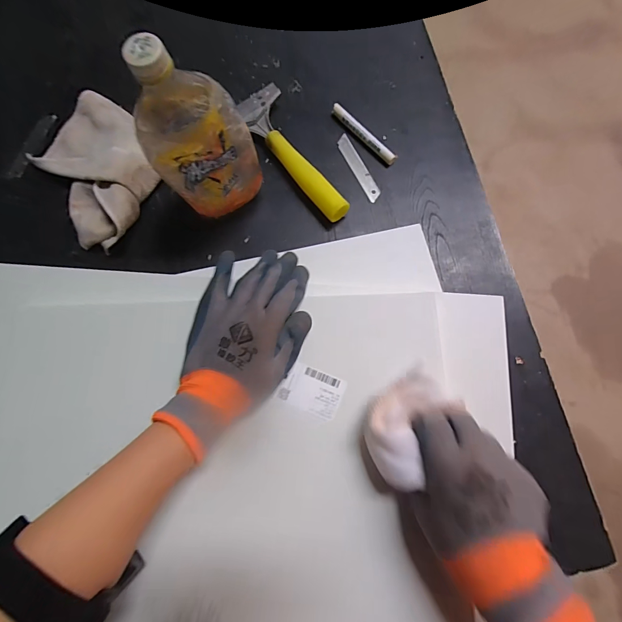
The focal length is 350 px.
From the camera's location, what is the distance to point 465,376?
34.1 centimetres

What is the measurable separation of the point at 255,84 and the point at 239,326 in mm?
377

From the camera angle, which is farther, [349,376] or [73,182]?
[73,182]

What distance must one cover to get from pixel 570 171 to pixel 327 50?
1284 mm

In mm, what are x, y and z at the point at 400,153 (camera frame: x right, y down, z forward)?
(117, -206, 460)

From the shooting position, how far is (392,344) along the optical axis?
1.159 ft

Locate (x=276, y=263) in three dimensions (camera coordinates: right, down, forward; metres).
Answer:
(-0.034, -0.048, 0.355)

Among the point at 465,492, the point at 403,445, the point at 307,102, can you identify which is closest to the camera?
the point at 465,492

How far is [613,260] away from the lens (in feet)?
4.250

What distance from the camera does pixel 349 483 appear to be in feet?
1.052

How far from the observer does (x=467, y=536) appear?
0.239 meters

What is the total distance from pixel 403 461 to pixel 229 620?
19.9cm

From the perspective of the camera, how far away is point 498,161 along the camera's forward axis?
1.367m

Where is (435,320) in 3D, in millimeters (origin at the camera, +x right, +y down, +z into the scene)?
(124, 9, 351)

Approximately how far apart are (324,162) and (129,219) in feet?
0.816

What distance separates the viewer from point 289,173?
44.7cm

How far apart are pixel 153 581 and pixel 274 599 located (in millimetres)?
103

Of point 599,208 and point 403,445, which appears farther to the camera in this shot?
point 599,208

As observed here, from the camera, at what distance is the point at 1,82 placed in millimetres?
506

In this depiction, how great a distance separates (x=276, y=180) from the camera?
1.476 feet

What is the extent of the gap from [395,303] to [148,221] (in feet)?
1.040

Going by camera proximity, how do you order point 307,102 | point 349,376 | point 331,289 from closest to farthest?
point 349,376
point 331,289
point 307,102

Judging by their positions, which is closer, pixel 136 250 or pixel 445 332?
pixel 445 332
